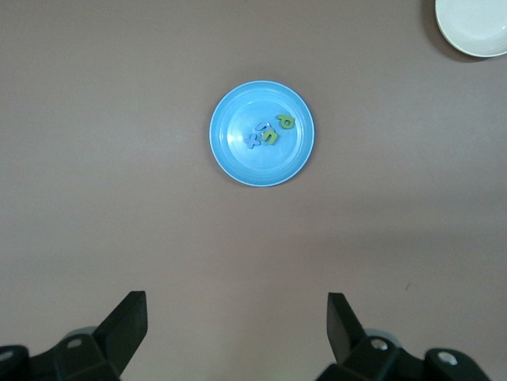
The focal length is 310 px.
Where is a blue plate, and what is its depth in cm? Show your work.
Pixel: (261, 128)
Opposite edges: (262, 81), (262, 186)
Size in pixels = 186 - 81 = 105 px
True size ≈ 19.8 cm
Depth = focal length · true size / size in pixels = 310 · 19.8 / 105 = 58.5 cm
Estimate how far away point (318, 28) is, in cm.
58.5
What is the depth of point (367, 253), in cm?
62.7
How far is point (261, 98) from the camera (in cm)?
59.1
